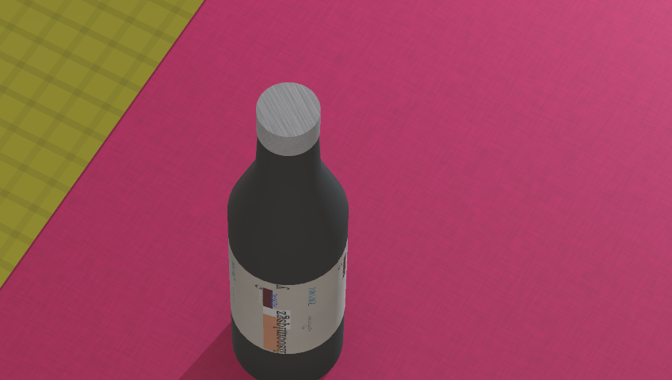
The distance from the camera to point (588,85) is 1.52 meters.
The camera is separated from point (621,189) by 1.48 meters.
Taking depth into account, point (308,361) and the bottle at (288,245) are 0.12 meters apart.
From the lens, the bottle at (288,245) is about 1.29 meters away.
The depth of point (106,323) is 1.43 meters.
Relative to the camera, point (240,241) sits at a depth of 1.30 meters.
